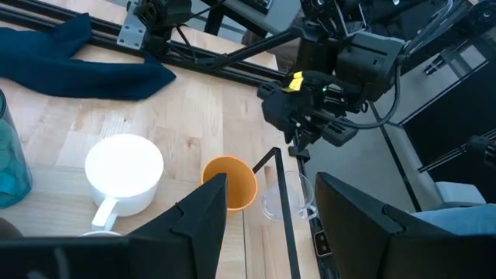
Operator: Were the wrist camera rolled upside down about its lens axis, would the white handled mug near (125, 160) show up to the left or right of the teal tumbler?
Robot: left
Operator: If a robot sorting these two by position mixed up its rule and ordered them right-to-left instead of left-to-right, which comes first, the white handled mug or the teal tumbler?
Robot: the white handled mug
Operator: In a coordinate system for this image where y increases upward, would the handle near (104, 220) get a lower y value than the white handled mug?
Robot: yes
Operator: If you index the photo as a matrix with rows counted from the top, does the handle sit in an earlier row than the white handled mug?
Robot: no
